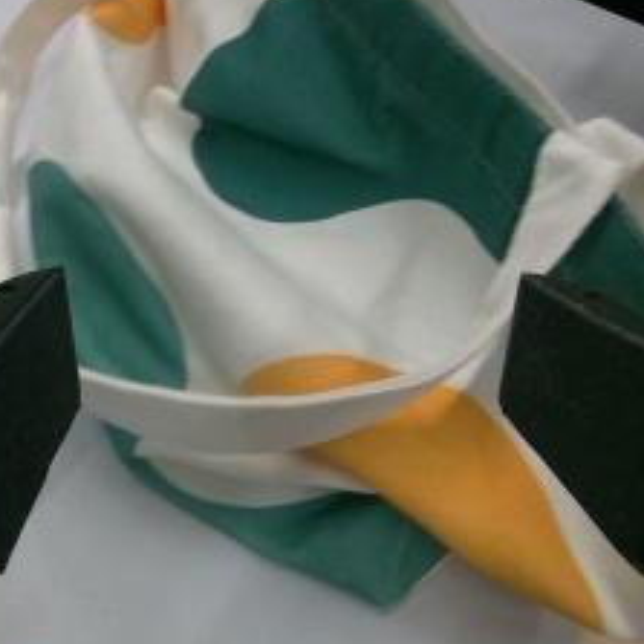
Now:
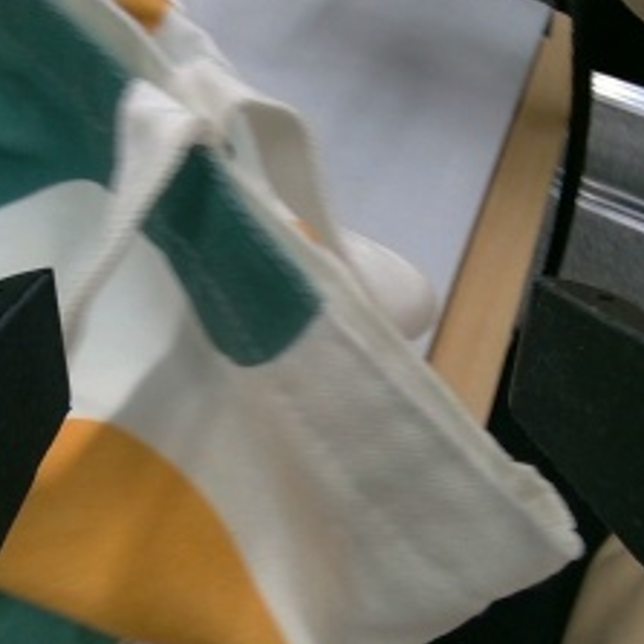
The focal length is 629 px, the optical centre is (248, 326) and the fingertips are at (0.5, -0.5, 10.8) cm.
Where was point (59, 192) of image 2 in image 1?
[398, 206]
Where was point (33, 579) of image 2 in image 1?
[414, 494]
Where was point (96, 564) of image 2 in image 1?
[463, 495]
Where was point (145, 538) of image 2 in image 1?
[487, 486]
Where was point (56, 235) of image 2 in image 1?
[397, 241]
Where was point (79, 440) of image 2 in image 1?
[444, 401]
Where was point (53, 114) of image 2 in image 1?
[419, 144]
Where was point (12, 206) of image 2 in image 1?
[356, 213]
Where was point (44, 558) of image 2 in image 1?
[426, 481]
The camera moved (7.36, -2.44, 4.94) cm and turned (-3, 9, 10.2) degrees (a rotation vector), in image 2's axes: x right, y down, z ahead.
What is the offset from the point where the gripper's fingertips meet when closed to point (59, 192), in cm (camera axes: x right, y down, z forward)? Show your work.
Same point in image 1: (398, 206)
Lens distortion: small
Without the rotation = (398, 206) rotated by (3, -9, -10.2) degrees = (272, 159)
Shift in x = 272 - 59 = 213 px
Pixels from centre = 272 - 248 = 24 px
Depth = (focal length * move right - pixels from centre * move ahead) / shift = (629 * 7.36 - 24 * 4.94) / 213 = (4629.44 - 118.56) / 213 = 4510.88 / 213 = 21.2 cm
Right of the camera = (x - centre x) * depth / focal length = (59 - 248) * 21.2 / 629 = -6.4 cm
Down from the camera = (y - centre y) * depth / focal length = (192 - 326) * 21.2 / 629 = -4.5 cm
Offset = (right, down, depth) - fingertips = (-6.4, -4.5, 21.2) - (0.5, -0.5, 10.8) = (-6.9, -4.0, 10.4) cm
Between the fingers? no
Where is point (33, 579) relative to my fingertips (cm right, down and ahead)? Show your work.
Same point in image 1: (414, 494)
Lens distortion: small
Without the rotation = (414, 494) rotated by (3, -9, -10.2) degrees = (334, 433)
Shift in x = 334 - 33 = 301 px
Pixels from centre = 334 - 248 = 86 px
Depth = (focal length * move right - pixels from centre * move ahead) / shift = (629 * 7.36 - 86 * 4.94) / 301 = (4629.44 - 424.84) / 301 = 4204.6 / 301 = 14.0 cm
Right of the camera = (x - centre x) * depth / focal length = (33 - 248) * 14.0 / 629 = -4.8 cm
Down from the camera = (y - centre y) * depth / focal length = (579 - 326) * 14.0 / 629 = 5.6 cm
Offset = (right, down, depth) - fingertips = (-4.8, 5.6, 14.0) - (0.5, -0.5, 10.8) = (-5.3, 6.1, 3.2) cm
Between the fingers? no
